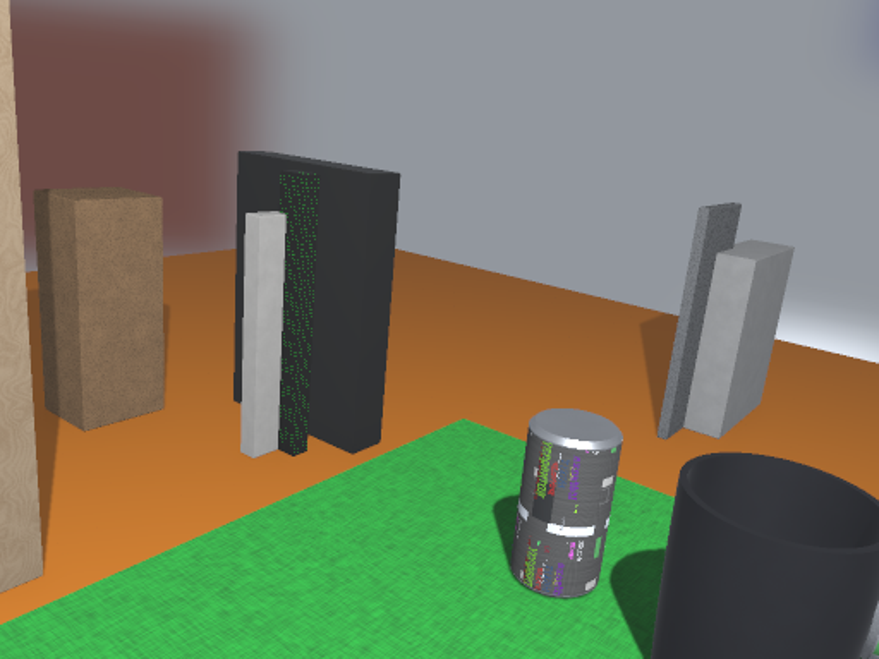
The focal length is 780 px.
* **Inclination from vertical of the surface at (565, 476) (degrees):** 0
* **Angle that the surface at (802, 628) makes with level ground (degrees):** 89
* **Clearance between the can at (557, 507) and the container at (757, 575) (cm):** 5
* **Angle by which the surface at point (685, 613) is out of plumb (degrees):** 2
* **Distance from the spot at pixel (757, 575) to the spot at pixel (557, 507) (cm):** 15
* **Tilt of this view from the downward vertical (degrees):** 74
